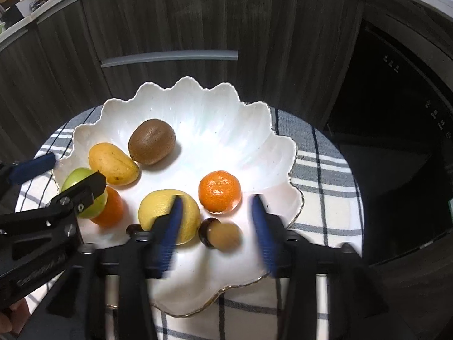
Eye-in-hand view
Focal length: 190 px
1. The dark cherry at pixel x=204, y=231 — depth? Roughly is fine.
~171 mm
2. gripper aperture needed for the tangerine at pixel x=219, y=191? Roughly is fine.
~45 mm
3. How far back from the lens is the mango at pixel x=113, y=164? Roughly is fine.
~212 mm
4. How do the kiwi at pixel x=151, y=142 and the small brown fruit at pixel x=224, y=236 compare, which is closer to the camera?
the small brown fruit
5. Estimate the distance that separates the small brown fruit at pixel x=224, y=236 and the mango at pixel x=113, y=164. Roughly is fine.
~157 mm
